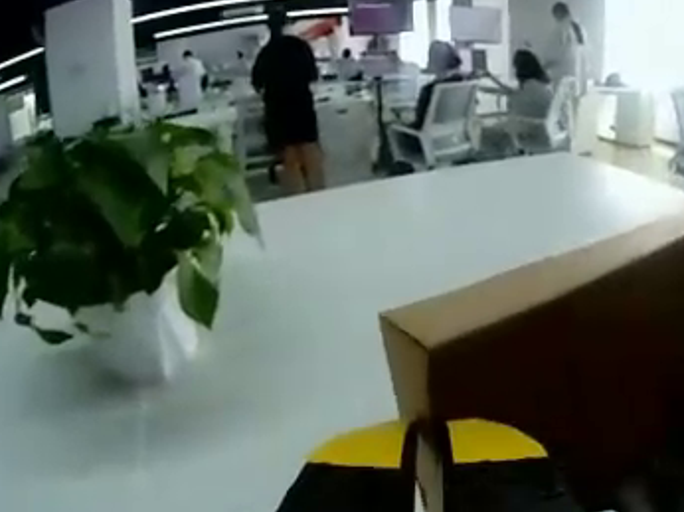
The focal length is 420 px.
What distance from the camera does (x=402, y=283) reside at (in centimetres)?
60.9

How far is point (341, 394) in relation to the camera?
0.425 metres

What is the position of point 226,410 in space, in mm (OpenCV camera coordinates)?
(-130, 164, 419)

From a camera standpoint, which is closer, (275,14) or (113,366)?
(113,366)

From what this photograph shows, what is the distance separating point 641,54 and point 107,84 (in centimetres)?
665.4

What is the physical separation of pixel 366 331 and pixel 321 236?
312mm

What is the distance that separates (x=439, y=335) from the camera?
0.345ft

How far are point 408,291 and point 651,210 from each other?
0.592 metres

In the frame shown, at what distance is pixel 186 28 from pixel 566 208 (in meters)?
6.525

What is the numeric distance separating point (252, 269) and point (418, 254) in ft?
0.926

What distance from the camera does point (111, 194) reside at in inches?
12.41

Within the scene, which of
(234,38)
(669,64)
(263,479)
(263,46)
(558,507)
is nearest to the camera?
(558,507)

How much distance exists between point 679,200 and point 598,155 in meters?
3.570

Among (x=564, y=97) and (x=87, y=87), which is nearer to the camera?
(x=564, y=97)

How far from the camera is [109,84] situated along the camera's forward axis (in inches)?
167.01

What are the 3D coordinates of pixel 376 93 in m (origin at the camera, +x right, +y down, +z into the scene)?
(0.258, -1.368, 3.349)

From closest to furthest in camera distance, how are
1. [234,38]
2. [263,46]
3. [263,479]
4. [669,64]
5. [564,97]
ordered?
1. [263,479]
2. [263,46]
3. [564,97]
4. [669,64]
5. [234,38]

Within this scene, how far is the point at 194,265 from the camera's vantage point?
37.8cm

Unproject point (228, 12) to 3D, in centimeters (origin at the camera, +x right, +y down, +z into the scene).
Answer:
(-196.7, -370.5, 560.7)

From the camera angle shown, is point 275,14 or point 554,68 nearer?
point 275,14

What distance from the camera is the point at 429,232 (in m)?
0.756

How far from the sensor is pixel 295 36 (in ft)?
8.215

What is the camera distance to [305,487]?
79 mm
